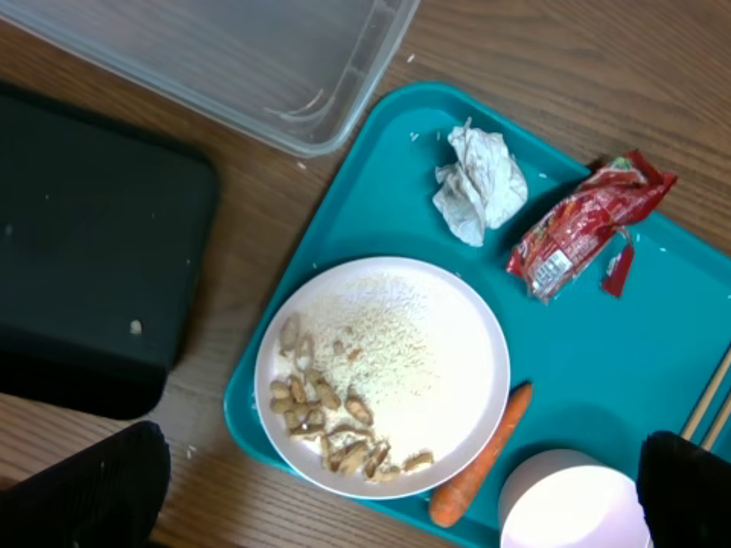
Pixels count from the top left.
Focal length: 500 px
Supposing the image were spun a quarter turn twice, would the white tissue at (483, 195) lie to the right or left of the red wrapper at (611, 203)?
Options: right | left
right
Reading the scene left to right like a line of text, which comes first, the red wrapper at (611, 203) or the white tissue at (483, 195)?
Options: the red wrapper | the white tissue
the white tissue
